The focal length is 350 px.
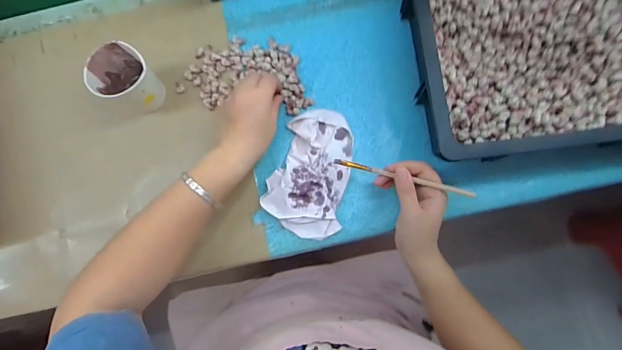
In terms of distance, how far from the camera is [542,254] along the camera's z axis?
121.3cm

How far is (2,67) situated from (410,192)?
2.004 feet

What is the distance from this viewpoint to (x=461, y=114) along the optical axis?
403mm

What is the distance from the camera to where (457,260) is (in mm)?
1455

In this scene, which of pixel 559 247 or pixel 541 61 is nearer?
pixel 541 61

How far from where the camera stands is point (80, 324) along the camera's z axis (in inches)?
12.31

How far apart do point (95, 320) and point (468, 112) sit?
437 millimetres

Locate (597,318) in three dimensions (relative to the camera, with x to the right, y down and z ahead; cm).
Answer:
(93.1, 46.4, 113.1)

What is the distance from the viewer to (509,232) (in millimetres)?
1283

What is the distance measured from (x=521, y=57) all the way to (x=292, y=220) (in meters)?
0.375

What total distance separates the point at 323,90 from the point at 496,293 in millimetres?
1302

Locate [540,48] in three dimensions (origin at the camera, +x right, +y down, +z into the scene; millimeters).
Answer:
(300, -165, 456)

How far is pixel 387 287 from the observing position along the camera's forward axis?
0.568 metres

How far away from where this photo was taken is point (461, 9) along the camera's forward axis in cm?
47.2

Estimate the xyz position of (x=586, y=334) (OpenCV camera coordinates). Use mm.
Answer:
(924, 534, 1171)

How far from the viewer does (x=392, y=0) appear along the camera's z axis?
505 millimetres

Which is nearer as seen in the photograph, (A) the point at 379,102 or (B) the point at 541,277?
(A) the point at 379,102

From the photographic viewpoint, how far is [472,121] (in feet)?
1.329

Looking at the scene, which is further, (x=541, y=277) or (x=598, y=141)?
(x=541, y=277)

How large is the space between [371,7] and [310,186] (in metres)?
0.281

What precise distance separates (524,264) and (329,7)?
122.0 cm
